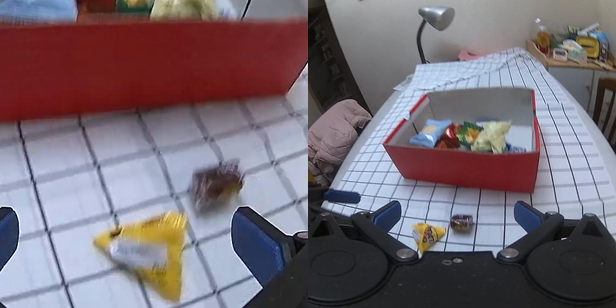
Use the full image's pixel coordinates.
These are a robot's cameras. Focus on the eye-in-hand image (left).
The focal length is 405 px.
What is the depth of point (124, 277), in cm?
25.6
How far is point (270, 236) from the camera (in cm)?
10.7
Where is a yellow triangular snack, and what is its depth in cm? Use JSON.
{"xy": [148, 251], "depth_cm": 23.8}
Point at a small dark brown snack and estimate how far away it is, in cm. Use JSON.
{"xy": [215, 184], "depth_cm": 27.0}
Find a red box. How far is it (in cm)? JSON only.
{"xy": [130, 66], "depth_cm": 27.7}
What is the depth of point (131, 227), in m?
0.252
